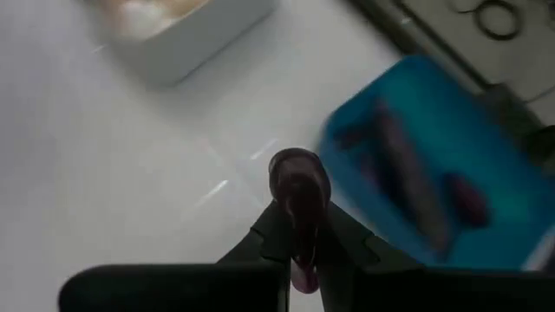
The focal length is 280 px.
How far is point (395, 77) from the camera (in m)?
0.265
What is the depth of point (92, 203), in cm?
23.3
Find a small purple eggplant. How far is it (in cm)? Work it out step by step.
Pixel: (466, 198)
Opposite edges: (457, 174), (480, 227)
Apparent size = √((480 − 457)² + (227 − 174)²) = 58 px
Real size ≈ 5.5 cm
Distance from the camera = focal length × real size ÷ apparent size = 280 × 5.5 ÷ 58 = 26.6 cm
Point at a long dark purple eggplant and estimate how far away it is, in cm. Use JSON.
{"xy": [425, 208], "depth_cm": 25.7}
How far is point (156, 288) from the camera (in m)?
0.035
